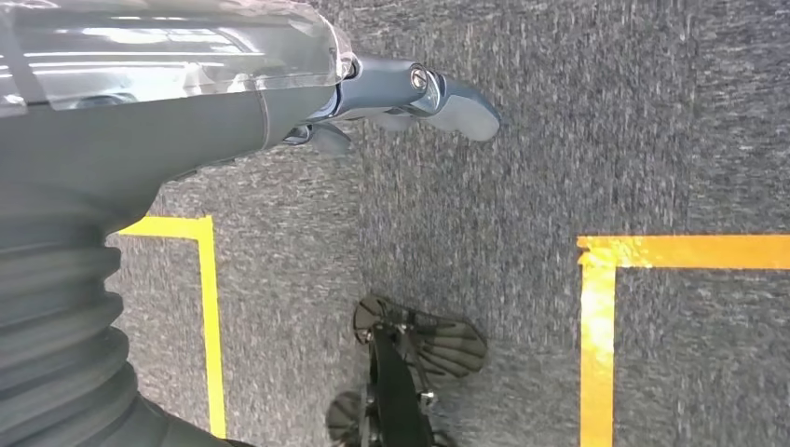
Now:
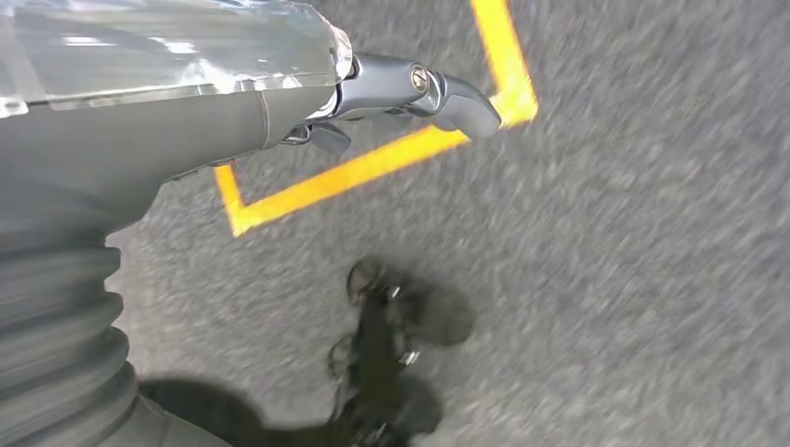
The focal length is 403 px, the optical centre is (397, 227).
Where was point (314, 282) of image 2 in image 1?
[321, 328]
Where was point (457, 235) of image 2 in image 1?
[462, 259]
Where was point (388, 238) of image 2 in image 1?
[391, 272]
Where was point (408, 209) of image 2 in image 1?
[408, 241]
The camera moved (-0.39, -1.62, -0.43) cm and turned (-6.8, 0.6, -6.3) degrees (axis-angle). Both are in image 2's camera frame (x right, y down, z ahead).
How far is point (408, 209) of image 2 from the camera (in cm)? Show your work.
In image 1: (408, 241)
Lens distortion: small
Corrected for the turn = (408, 241) rotated by (6.8, -0.6, 6.3) degrees = (405, 194)
Disparity in y = 194 - 209 = -15 px
Pixels from centre = 194 - 227 = -33 px
Depth = (focal length * move down - pixels from centre * move ahead) / disparity = (403 * (-1.62) - (-33) * (-0.43)) / (-15) = (-652.86 - 14.19) / (-15) = -667.05 / (-15) = 44.5 cm
